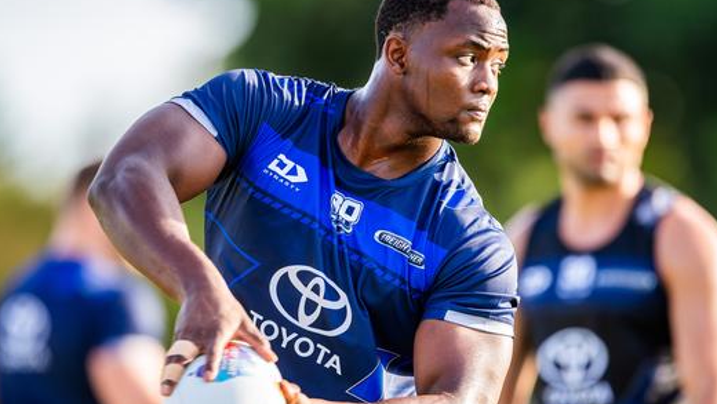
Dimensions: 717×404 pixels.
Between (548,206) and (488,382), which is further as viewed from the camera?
(548,206)

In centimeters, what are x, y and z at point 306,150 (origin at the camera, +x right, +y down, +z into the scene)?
(-16, -16, 910)

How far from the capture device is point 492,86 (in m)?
8.90

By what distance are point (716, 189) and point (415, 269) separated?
34895mm

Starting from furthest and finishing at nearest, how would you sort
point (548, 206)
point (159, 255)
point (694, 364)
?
point (548, 206), point (694, 364), point (159, 255)

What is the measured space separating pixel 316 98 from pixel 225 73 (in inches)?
20.3

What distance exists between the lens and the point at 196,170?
339 inches

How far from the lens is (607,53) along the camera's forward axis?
1556 cm

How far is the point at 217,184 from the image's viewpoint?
30.4ft

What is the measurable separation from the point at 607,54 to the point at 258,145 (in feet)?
21.9

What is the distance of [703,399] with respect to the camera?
42.5 ft

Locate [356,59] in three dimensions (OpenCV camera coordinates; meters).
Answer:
(-0.03, -2.22, 46.38)

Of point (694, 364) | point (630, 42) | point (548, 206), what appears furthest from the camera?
point (630, 42)

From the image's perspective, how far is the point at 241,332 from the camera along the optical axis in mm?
7462

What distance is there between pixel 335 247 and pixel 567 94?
646 cm

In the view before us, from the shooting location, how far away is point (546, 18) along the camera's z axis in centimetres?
4549

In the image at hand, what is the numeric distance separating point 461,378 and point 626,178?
247 inches

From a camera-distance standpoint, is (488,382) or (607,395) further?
(607,395)

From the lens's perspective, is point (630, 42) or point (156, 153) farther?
point (630, 42)

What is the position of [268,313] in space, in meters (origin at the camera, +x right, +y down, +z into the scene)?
(-0.27, 0.34, 9.01)

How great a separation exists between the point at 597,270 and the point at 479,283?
18.0ft

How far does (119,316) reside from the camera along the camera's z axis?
15990mm

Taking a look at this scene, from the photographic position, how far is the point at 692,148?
1769 inches
